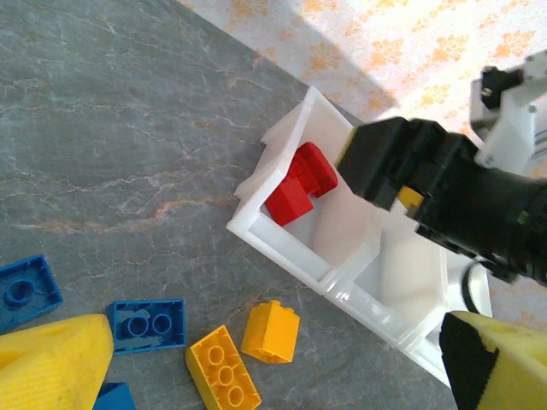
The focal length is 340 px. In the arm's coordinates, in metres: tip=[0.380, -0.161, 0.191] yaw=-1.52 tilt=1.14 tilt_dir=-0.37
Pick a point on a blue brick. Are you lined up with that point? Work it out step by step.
Blue brick: pixel (145, 325)
Going straight down, the gripper lands at: (94, 368)
Offset right in the picture ≈ 0.019 m
Offset up in the picture ≈ 0.026 m
Picture right, in the arm's axes = (cos(yaw), sin(yaw)) = (cos(-1.52), sin(-1.52)) = (0.051, -0.999)
Picture up, in the arm's axes = (-sin(yaw), cos(yaw)) = (0.999, 0.051)
Move = offset right × picture right + offset up × picture up = 0.019 × (0.051, -0.999) + 0.026 × (0.999, 0.051) = (0.027, -0.018) m
Target = tip + move = (0.380, -0.161) + (0.027, -0.018) = (0.407, -0.179) m
Distance to move = √(0.027² + (-0.018)²) = 0.032 m
Lined up (within 0.02 m)? 0.032 ≥ 0.02, so no
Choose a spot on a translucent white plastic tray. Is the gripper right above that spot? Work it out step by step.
Translucent white plastic tray: pixel (360, 254)
Going straight down, the gripper lands at: (94, 368)
Offset right in the picture ≈ 0.190 m
Offset up in the picture ≈ 0.102 m
Picture right, in the arm's axes = (cos(yaw), sin(yaw)) = (cos(-1.52), sin(-1.52)) = (0.051, -0.999)
Picture up, in the arm's axes = (-sin(yaw), cos(yaw)) = (0.999, 0.051)
Move = offset right × picture right + offset up × picture up = 0.190 × (0.051, -0.999) + 0.102 × (0.999, 0.051) = (0.112, -0.185) m
Target = tip + move = (0.380, -0.161) + (0.112, -0.185) = (0.492, -0.346) m
Distance to move = √(0.112² + (-0.185)²) = 0.216 m
Lined up (within 0.02 m)? 0.216 ≥ 0.02, so no
